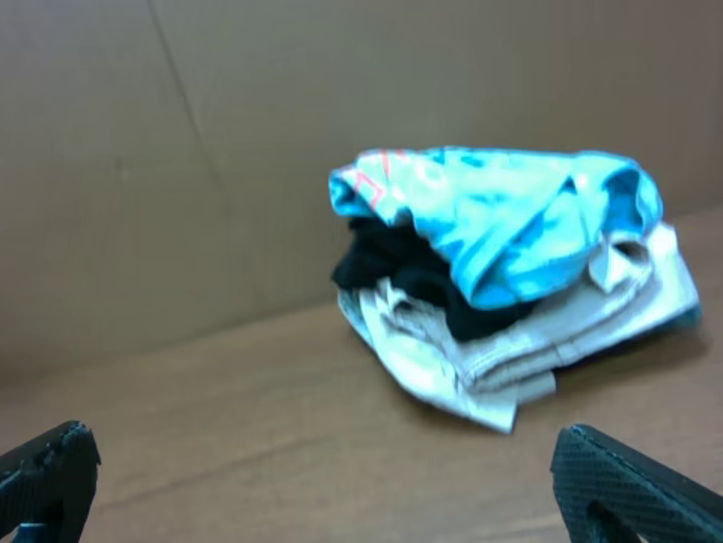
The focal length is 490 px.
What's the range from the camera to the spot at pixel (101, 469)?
434mm
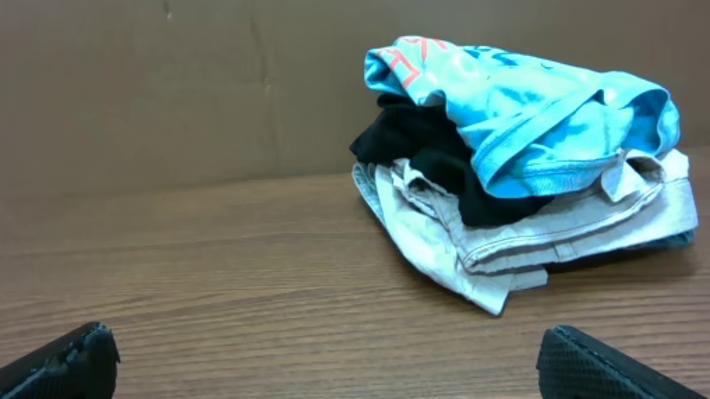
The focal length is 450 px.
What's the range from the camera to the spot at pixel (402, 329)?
360mm
